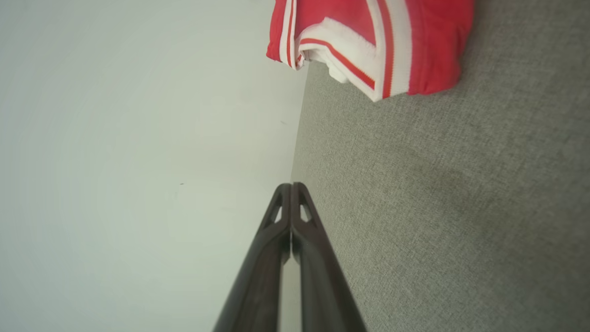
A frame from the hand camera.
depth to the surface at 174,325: 27in
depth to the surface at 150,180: 22in
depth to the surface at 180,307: 27in
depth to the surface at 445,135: 5in
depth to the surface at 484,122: 5in
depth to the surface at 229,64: 19in
